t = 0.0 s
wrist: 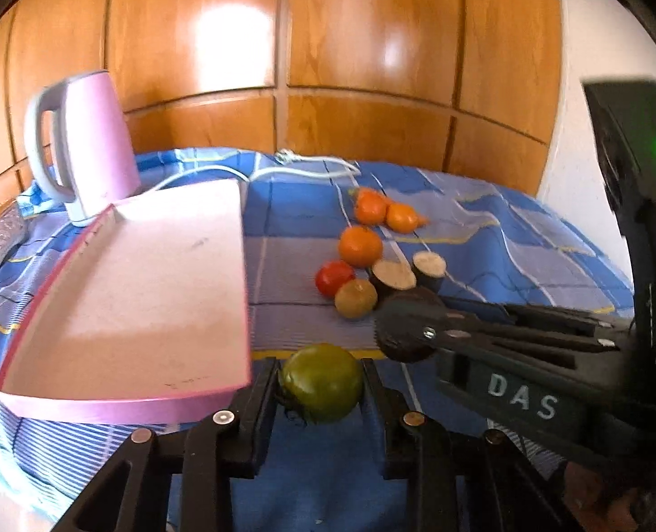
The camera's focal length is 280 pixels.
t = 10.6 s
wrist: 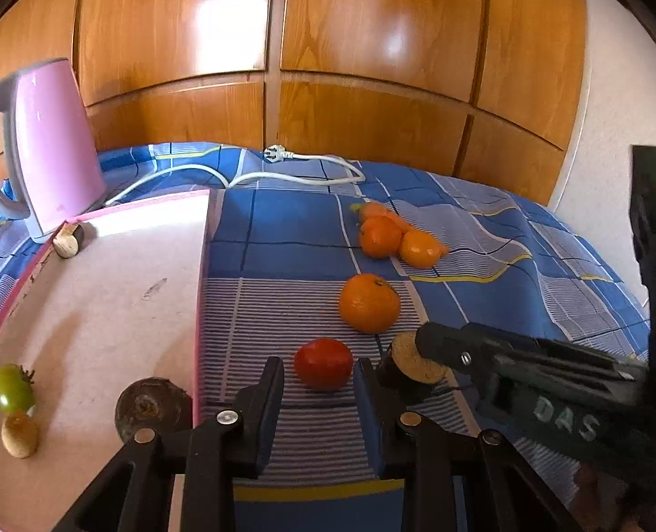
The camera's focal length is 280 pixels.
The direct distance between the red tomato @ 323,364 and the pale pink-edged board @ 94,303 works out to 18.0 cm.
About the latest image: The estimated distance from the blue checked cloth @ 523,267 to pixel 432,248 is 10.2 cm.
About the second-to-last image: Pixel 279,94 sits 46.9 cm from the camera.
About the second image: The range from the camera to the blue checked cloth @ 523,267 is 22.8 cm.
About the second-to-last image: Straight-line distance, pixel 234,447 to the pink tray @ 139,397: 6.1 cm.
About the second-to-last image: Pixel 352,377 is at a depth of 10.3 cm.
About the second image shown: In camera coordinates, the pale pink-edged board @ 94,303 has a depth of 15.5 cm.
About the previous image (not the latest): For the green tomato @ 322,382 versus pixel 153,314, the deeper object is pixel 153,314.
